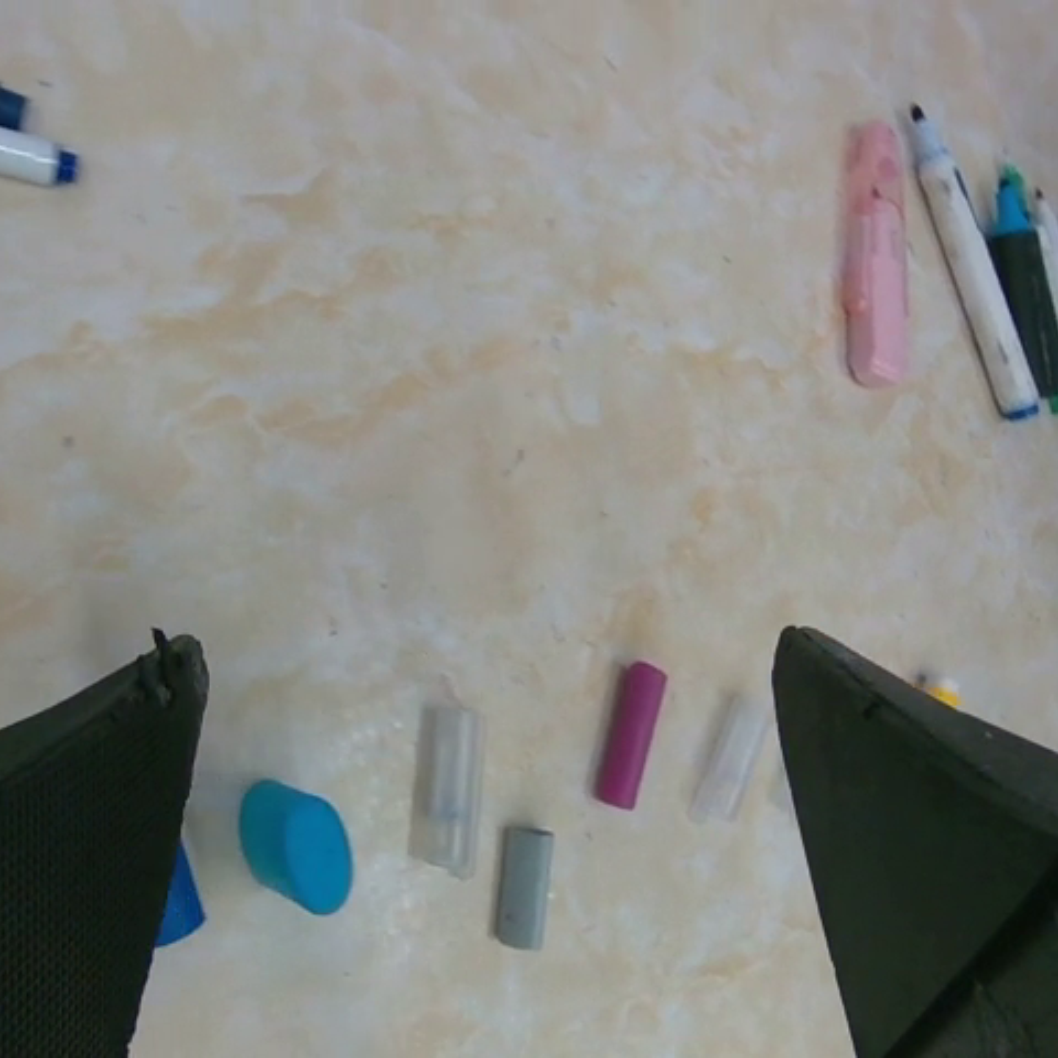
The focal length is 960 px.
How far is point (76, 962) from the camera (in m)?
0.100
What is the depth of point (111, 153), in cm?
23.0
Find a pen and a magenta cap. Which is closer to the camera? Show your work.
Pen: pixel (944, 188), depth: about 39.2 cm
Magenta cap: pixel (646, 682), depth: about 28.2 cm
Depths: 28.2 < 39.2
Answer: magenta cap
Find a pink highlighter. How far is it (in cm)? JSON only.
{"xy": [880, 243], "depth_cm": 36.4}
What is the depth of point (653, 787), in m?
0.289
